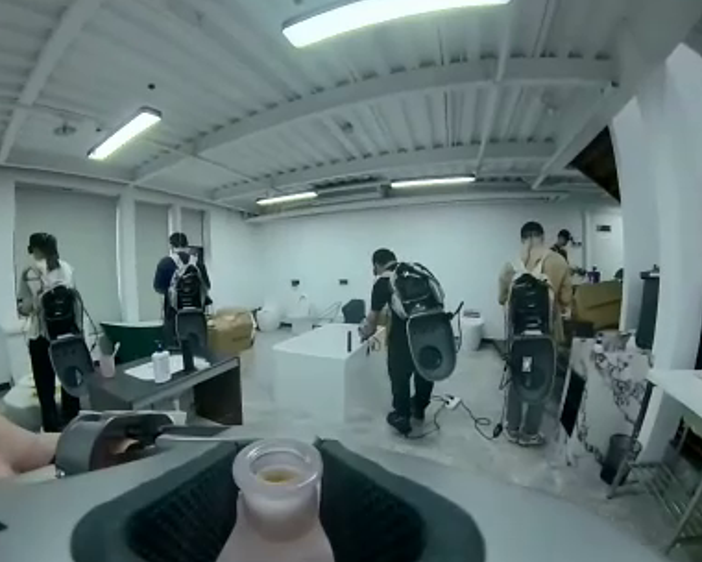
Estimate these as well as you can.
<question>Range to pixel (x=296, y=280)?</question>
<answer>609.8 cm.</answer>
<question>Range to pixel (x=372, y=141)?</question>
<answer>360.5 cm.</answer>
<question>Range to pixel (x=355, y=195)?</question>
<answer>522.8 cm.</answer>
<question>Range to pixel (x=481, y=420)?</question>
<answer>233.0 cm.</answer>
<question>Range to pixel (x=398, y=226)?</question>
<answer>551.4 cm.</answer>
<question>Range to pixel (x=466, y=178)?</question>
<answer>394.4 cm.</answer>
